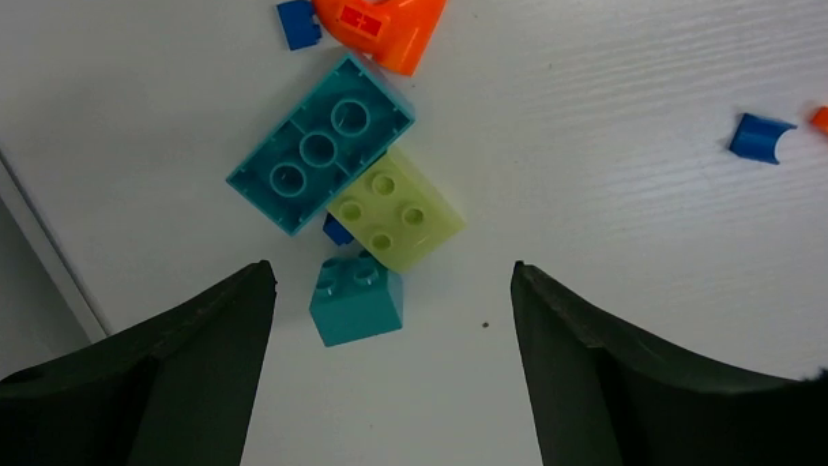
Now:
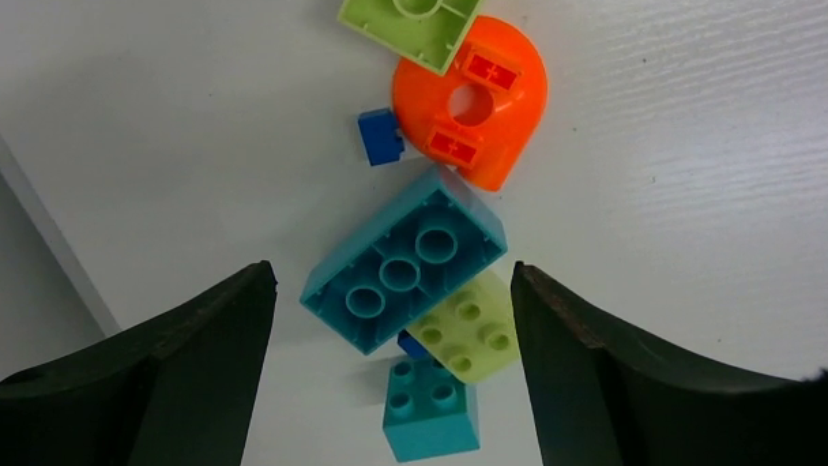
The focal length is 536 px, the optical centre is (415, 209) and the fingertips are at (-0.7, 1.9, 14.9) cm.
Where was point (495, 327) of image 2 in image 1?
[409, 204]
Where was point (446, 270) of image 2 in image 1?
[361, 143]
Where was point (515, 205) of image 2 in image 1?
[427, 93]
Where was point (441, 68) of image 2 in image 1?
out of view
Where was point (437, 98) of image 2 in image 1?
out of view
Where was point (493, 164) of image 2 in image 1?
[403, 46]
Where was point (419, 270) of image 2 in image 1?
[336, 145]
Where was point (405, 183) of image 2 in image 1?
[324, 70]
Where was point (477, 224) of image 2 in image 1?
[386, 94]
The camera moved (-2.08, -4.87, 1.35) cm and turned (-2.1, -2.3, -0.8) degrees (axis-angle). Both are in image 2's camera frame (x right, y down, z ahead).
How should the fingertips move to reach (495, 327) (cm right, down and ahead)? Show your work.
Match in image 1: (409, 204)
Lens distortion: small
Without the rotation = (409, 204) rotated by (2.1, 2.3, 0.8) degrees = (431, 184)
Shift in y = 184 - 327 = -143 px
Pixels from centre = 184 - 209 = -25 px
Depth = (focal length * move down - pixels from centre * move ahead) / shift = (536 * (-4.87) - (-25) * 1.35) / (-143) = (-2610.32 - (-33.75)) / (-143) = -2576.57 / (-143) = 18.0 cm
Right of the camera = (x - centre x) * depth / focal length = (495 - 415) * 18.0 / 536 = 2.7 cm
Down from the camera = (y - centre y) * depth / focal length = (327 - 209) * 18.0 / 536 = 4.0 cm
Offset = (right, down, depth) - fingertips = (2.7, 4.0, 18.0) - (-0.7, 1.9, 14.9) = (3.4, 2.1, 3.1) cm
Between the fingers? no
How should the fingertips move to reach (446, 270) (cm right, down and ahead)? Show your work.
Match in image 1: (361, 143)
Lens distortion: small
Without the rotation = (361, 143) rotated by (2.1, 2.3, 0.8) degrees = (384, 123)
Shift in y = 123 - 270 = -147 px
Pixels from centre = 123 - 209 = -86 px
Depth = (focal length * move down - pixels from centre * move ahead) / shift = (536 * (-4.87) - (-86) * 1.35) / (-147) = (-2610.32 - (-116.1)) / (-147) = -2494.22 / (-147) = 17.0 cm
Right of the camera = (x - centre x) * depth / focal length = (446 - 415) * 17.0 / 536 = 1.0 cm
Down from the camera = (y - centre y) * depth / focal length = (270 - 209) * 17.0 / 536 = 1.9 cm
Offset = (right, down, depth) - fingertips = (1.0, 1.9, 17.0) - (-0.7, 1.9, 14.9) = (1.7, 0.0, 2.1) cm
Between the fingers? maybe
